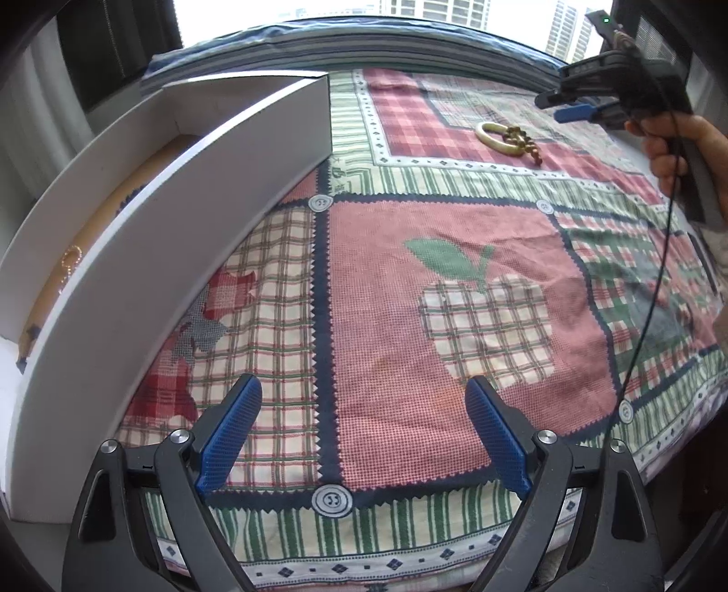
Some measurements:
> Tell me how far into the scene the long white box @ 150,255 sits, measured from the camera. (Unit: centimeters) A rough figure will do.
14 cm
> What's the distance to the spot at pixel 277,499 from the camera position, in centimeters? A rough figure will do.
13 cm
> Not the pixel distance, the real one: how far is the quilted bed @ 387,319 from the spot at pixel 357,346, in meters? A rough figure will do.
0.03 m
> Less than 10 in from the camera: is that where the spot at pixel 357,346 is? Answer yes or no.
yes
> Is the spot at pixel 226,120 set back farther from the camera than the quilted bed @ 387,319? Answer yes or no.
yes
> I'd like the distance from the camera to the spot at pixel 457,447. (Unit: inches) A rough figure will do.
6 in
